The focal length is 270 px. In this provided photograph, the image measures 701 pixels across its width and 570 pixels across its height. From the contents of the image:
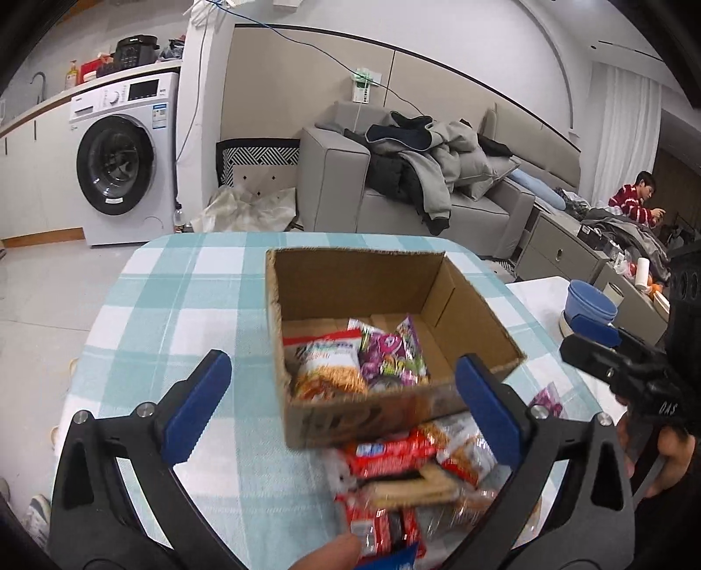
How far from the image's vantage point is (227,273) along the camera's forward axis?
1.512 feet

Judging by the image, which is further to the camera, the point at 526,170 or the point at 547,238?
the point at 526,170

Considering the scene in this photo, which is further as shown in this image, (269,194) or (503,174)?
(269,194)

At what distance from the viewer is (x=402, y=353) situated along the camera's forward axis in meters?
0.30

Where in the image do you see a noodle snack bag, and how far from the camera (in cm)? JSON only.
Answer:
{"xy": [328, 364], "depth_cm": 25.2}

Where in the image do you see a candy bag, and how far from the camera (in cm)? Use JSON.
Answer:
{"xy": [392, 355], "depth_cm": 29.7}

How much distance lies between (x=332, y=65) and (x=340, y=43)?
0.722ft

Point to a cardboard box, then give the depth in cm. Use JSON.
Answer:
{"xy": [394, 315], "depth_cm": 40.6}

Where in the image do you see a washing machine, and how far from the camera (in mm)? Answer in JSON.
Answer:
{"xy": [122, 162], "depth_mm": 1117}

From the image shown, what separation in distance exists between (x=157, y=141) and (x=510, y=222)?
98.20 inches

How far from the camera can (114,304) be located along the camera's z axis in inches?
13.17

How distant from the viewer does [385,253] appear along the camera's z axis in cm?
34.4

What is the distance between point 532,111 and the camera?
7.435 ft

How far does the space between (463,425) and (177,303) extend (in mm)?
436

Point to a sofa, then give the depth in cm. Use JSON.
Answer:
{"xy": [390, 213], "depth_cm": 138.5}

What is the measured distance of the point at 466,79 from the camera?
1.94 m

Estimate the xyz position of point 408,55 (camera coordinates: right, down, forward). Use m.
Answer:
(0.578, -1.930, 1.738)

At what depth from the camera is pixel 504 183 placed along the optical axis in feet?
6.08

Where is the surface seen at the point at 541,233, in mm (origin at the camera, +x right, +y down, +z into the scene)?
(1332, -273, 1428)

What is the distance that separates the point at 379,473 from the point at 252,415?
155 millimetres

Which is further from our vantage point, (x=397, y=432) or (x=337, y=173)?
(x=337, y=173)

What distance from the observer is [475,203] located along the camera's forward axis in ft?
5.79
